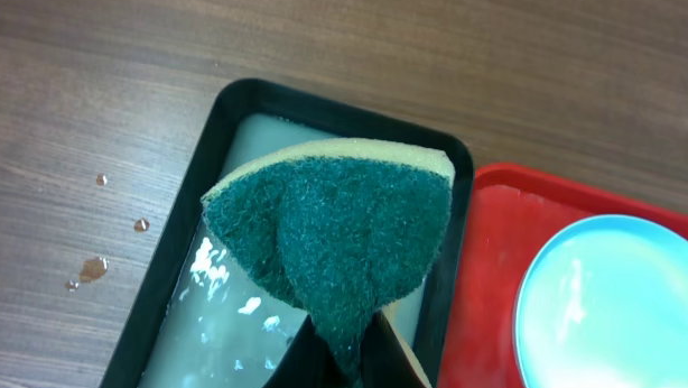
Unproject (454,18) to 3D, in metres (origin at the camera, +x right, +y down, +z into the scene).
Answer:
(0.104, -0.165, 0.339)

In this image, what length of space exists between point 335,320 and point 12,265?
0.938 feet

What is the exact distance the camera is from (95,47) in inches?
11.74

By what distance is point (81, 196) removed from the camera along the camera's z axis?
0.266 meters

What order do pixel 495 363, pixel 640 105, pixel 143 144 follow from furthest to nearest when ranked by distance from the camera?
pixel 640 105
pixel 143 144
pixel 495 363

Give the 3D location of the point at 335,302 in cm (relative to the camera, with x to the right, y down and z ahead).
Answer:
(-0.2, 2.3, 7.6)

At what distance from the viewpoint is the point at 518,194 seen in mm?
295

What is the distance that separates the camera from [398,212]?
0.074m

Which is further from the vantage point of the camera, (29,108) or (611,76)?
(611,76)

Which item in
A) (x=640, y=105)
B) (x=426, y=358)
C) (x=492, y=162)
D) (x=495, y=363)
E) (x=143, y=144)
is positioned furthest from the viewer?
(x=640, y=105)

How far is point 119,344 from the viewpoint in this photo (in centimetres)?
20.5

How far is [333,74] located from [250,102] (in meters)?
0.079

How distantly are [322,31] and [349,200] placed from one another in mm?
288

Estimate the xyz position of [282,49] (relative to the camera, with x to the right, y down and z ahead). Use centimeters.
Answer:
(-5.3, -12.4, 31.4)

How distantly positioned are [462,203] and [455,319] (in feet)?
0.283

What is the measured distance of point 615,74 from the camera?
13.36 inches

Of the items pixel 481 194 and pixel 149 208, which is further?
pixel 481 194

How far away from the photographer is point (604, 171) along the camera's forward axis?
0.311m

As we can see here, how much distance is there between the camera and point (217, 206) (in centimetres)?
7.7

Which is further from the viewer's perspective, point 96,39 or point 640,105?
point 640,105

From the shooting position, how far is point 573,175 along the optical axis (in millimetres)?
308

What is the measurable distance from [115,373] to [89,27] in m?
0.273
